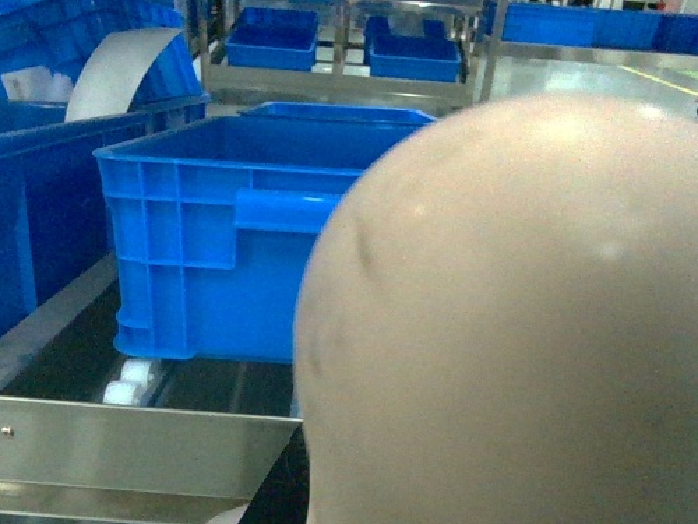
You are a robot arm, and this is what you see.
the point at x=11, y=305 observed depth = 445mm
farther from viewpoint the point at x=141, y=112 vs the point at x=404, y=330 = the point at x=141, y=112
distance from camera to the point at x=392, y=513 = 61mm
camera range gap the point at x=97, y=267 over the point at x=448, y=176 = 487mm
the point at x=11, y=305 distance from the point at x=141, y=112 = 358mm
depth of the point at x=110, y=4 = 802mm
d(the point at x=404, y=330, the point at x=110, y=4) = 899mm
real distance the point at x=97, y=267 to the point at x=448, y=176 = 553mm
